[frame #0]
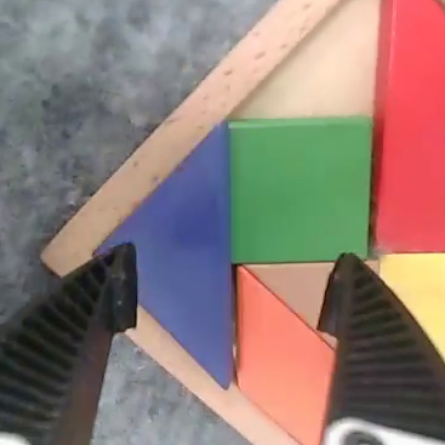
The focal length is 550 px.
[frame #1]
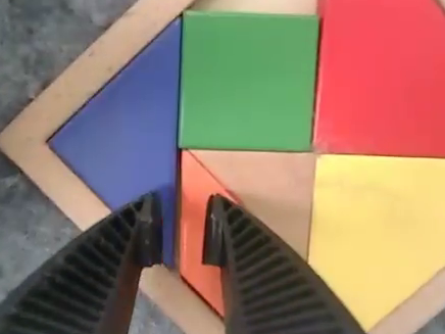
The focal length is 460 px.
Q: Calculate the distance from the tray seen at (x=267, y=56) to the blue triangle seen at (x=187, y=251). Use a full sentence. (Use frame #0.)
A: distance from the tray seen at (x=267, y=56) to the blue triangle seen at (x=187, y=251) is roughly 2.0 inches
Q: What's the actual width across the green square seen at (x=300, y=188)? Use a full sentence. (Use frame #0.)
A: The true width of the green square seen at (x=300, y=188) is 1.3 inches.
